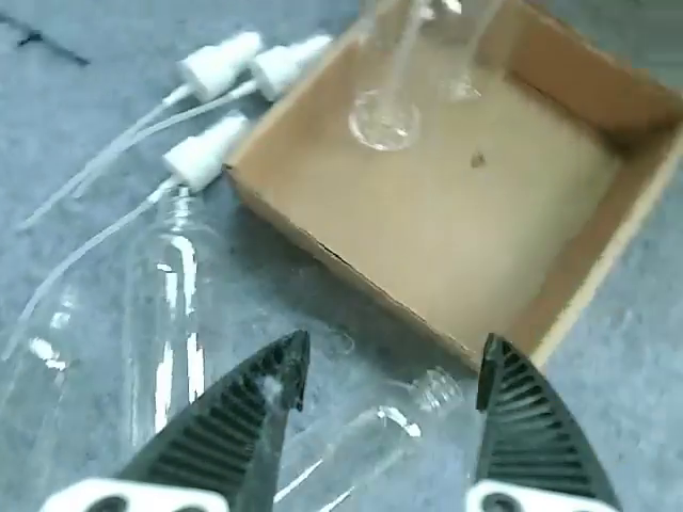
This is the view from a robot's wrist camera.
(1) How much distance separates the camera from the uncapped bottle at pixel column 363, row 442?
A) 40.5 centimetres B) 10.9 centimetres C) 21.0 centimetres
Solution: C)
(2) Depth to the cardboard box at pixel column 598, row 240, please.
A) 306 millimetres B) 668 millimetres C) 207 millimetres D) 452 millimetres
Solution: C)
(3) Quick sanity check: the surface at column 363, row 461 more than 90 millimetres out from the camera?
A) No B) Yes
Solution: B)
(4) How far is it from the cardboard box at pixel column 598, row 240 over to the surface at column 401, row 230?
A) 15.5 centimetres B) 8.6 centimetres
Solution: B)
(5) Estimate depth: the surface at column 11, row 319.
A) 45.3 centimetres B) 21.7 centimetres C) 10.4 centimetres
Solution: B)
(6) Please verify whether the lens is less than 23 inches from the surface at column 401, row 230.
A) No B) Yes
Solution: B)
